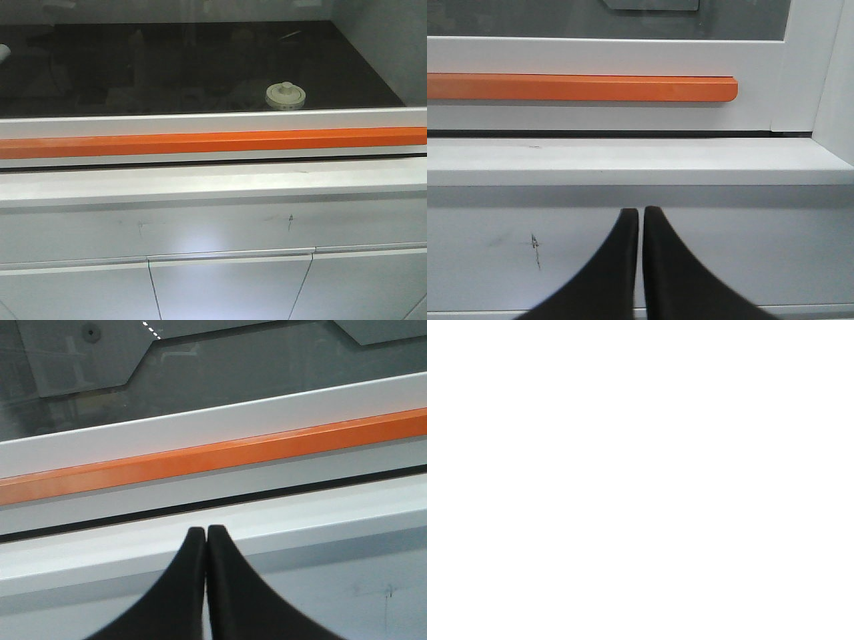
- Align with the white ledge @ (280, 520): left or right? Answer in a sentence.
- To reach the white ledge @ (280, 520), the hand has to go right.
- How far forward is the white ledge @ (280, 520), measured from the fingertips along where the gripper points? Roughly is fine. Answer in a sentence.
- In the gripper's forward direction, the gap from the tips to the white ledge @ (280, 520) measures 17 centimeters.
